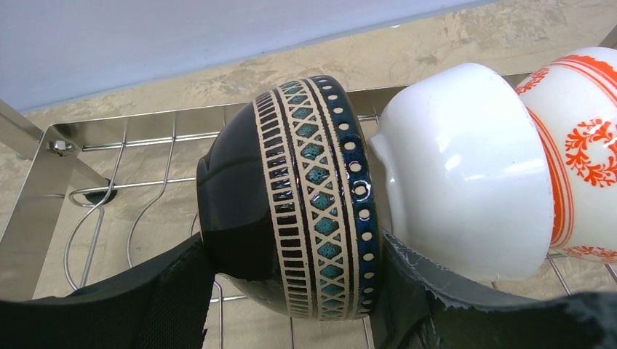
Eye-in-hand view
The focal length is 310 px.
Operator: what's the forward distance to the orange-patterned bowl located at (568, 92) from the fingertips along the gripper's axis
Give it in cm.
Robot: approx. 3.7 cm
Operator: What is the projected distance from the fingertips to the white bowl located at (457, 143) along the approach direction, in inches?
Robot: approx. 0.4 in
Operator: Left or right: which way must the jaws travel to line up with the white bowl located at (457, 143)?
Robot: right
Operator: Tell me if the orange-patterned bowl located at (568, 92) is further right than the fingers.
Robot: yes
